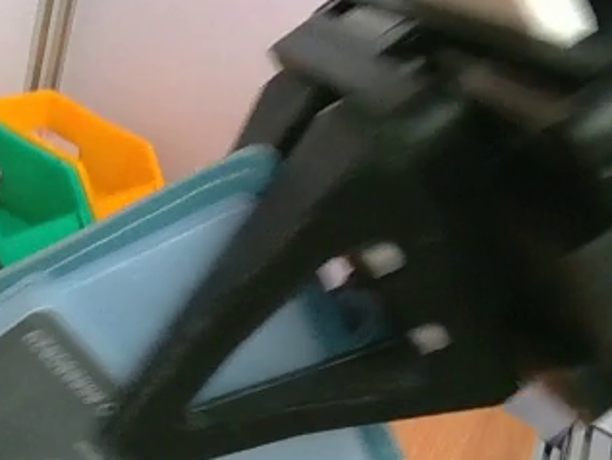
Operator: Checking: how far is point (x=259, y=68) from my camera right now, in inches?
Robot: about 31.9 inches
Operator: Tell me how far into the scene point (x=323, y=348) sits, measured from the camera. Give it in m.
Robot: about 0.152 metres
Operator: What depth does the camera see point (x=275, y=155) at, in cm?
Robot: about 13.8 centimetres
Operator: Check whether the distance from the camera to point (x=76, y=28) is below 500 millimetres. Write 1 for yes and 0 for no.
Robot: 0
